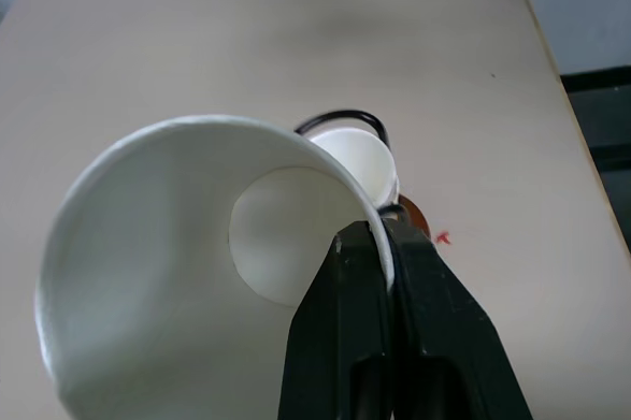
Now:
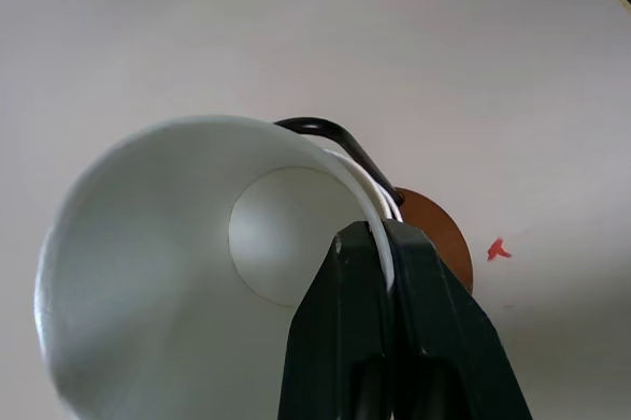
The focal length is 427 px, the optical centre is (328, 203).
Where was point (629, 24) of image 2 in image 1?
[573, 145]
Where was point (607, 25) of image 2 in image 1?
[560, 141]
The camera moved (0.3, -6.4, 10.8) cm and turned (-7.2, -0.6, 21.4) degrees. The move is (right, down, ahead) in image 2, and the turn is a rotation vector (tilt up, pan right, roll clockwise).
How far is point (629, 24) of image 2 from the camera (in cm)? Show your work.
In image 1: (573, 145)
Lens distortion: small
Without the rotation = (573, 145) rotated by (7.2, 0.6, -21.4) degrees = (539, -2)
Parallax in x = 539 − 629 = -90 px
Pixels from centre = 539 − 328 = 211 px
Depth = (focal length × move right − pixels from centre × move ahead) ÷ parallax = (427 × 0.3 − 211 × 10.8) ÷ (-90) = (128.1 − 2278.8) ÷ (-90) = -2150.7 ÷ (-90) = 23.9 cm
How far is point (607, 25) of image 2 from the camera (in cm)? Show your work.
In image 1: (560, 141)
Lens distortion: small
Without the rotation = (560, 141) rotated by (7.2, 0.6, -21.4) degrees = (524, 0)
Parallax in x = 524 − 607 = -83 px
Pixels from centre = 524 − 328 = 196 px
Depth = (focal length × move right − pixels from centre × move ahead) ÷ parallax = (427 × 0.3 − 196 × 10.8) ÷ (-83) = (128.1 − 2116.8) ÷ (-83) = -1988.7 ÷ (-83) = 24.0 cm
